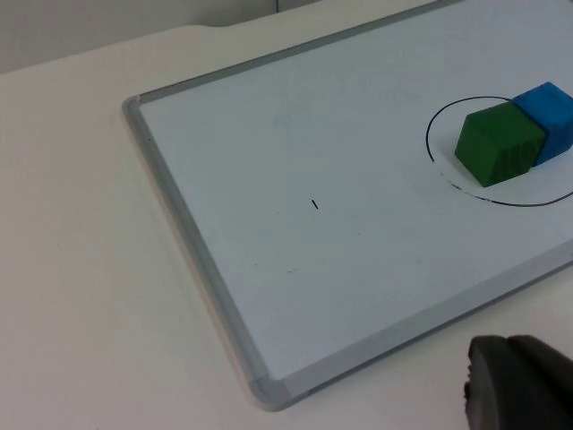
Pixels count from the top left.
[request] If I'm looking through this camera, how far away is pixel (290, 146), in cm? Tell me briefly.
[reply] It's about 55.6 cm away.
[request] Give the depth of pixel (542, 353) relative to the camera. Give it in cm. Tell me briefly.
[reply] Approximately 10.8 cm.
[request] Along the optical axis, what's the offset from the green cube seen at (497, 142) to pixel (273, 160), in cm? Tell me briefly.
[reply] Pixel (273, 160) sits 7.1 cm further back.
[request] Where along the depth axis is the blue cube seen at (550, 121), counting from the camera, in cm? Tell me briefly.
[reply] 48.4 cm from the camera.
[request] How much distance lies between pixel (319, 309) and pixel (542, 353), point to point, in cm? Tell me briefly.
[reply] Looks like 33.0 cm.
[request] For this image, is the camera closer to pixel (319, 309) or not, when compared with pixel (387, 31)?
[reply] Yes.
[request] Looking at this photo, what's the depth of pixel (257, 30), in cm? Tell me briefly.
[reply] That's 70.4 cm.
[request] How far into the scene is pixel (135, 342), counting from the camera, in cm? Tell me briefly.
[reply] The depth is 42.4 cm.
